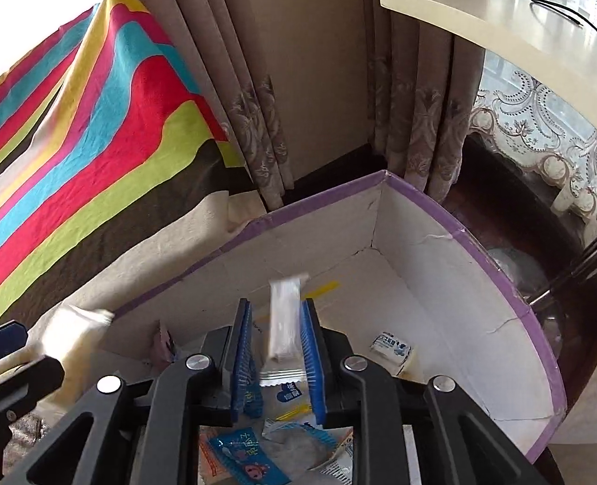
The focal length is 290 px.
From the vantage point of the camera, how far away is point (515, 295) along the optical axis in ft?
0.508

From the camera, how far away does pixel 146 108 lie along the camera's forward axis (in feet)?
0.698

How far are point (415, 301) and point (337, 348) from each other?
21.6cm

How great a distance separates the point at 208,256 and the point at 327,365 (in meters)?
0.147

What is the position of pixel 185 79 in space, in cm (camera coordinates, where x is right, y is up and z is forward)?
(-10.4, 15.5, 22.8)

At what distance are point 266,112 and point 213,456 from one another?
0.638 m

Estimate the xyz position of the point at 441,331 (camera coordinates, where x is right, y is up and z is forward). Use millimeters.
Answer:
(143, -88, 254)

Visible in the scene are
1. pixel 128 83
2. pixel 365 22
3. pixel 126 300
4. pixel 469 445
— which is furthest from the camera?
pixel 365 22

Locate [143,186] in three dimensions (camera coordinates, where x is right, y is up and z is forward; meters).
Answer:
(-0.127, 0.046, 0.211)

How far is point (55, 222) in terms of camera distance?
8.38 inches

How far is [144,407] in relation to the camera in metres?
0.060

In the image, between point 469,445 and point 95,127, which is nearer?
point 469,445

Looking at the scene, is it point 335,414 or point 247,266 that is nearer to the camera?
point 335,414

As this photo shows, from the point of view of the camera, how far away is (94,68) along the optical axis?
0.782 ft

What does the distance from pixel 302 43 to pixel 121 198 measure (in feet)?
1.804

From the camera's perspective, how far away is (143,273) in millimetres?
171

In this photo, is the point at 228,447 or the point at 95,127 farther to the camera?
the point at 95,127

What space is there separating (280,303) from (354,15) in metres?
0.735

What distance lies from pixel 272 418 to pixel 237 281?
5.03 inches

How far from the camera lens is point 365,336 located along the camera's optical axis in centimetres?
26.8

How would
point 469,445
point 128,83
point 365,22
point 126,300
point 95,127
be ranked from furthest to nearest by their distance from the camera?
1. point 365,22
2. point 95,127
3. point 128,83
4. point 126,300
5. point 469,445

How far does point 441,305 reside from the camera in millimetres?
242

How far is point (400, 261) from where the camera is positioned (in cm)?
27.9
